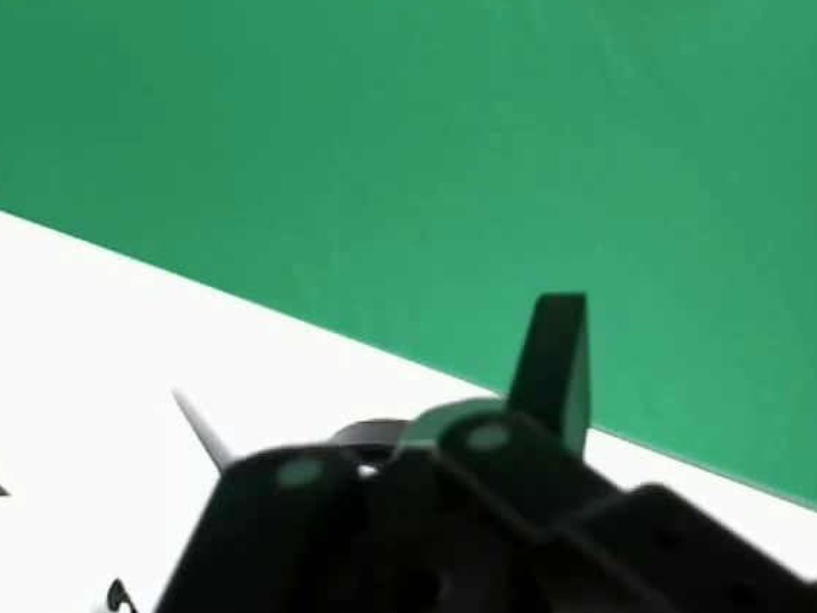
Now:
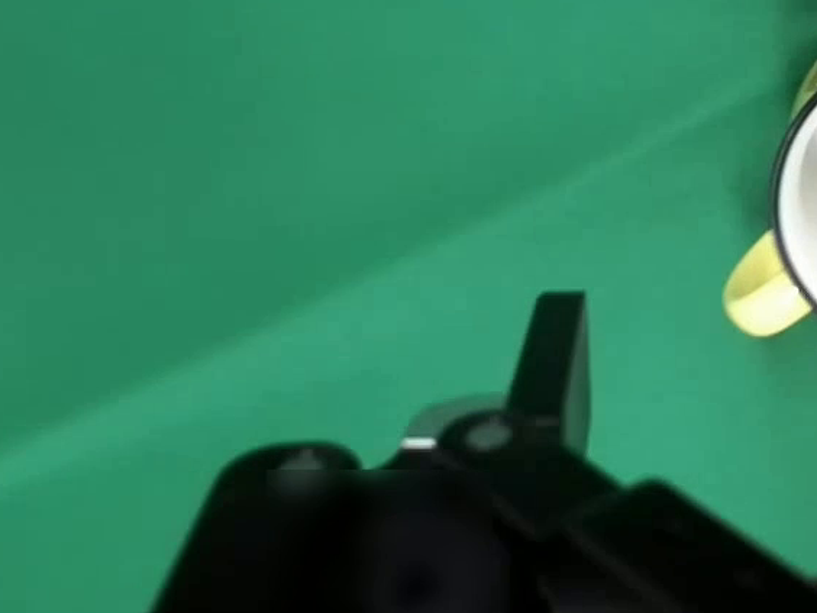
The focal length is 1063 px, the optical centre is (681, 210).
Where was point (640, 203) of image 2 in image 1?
out of view
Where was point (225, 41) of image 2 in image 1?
out of view
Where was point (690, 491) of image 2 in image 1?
[426, 36]
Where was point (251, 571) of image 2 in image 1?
on the gripper
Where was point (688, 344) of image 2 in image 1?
out of view
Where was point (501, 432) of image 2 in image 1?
on the gripper
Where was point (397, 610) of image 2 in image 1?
on the gripper
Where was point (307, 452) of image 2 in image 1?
on the gripper
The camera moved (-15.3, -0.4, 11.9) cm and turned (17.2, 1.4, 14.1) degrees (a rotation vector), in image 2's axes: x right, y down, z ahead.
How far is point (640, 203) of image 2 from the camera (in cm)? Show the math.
Same point in image 1: out of view, so can't triangulate
Estimated depth ~ 40.9 cm
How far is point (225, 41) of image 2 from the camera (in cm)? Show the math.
Same point in image 1: out of view, so can't triangulate
Estimated depth ~ 40.5 cm
